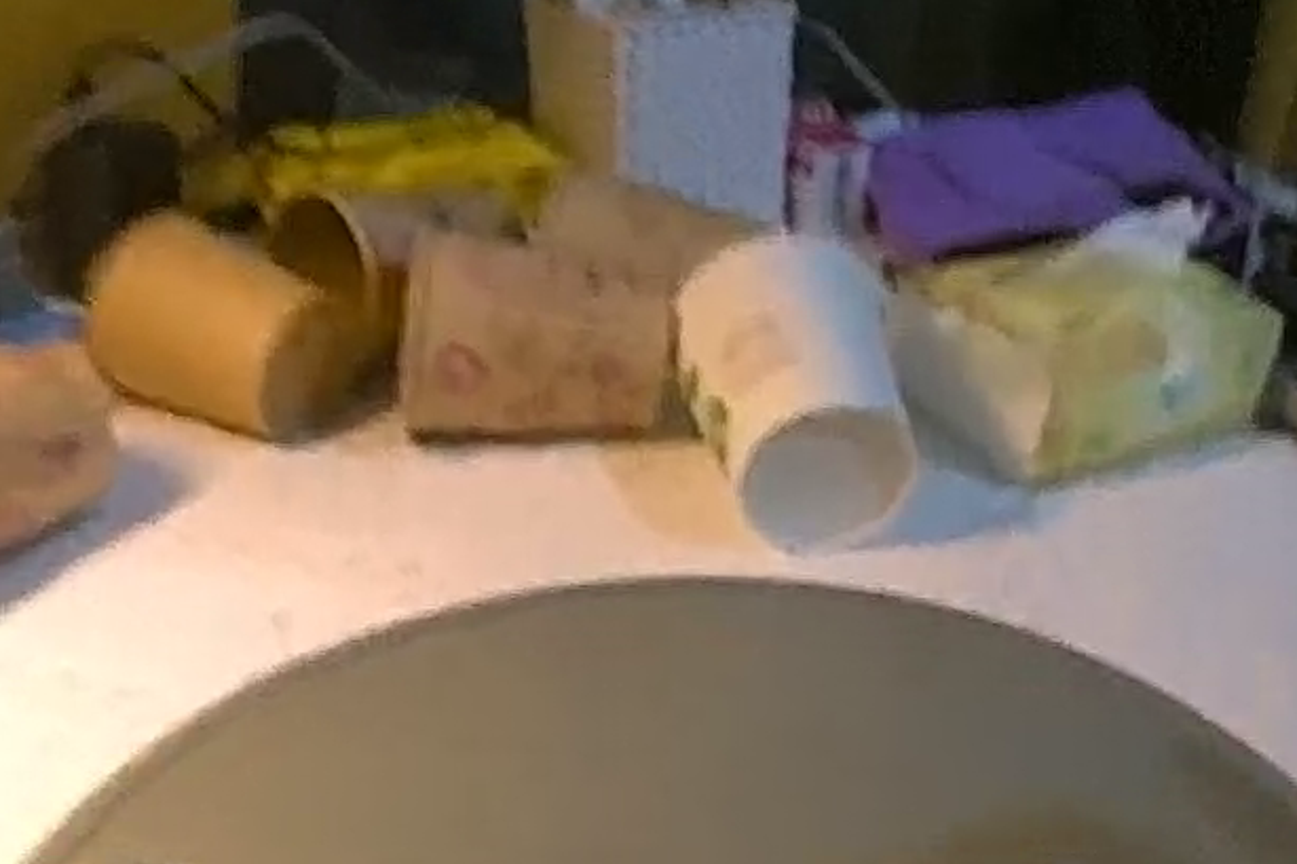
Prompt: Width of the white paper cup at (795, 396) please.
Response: 6.0 centimeters

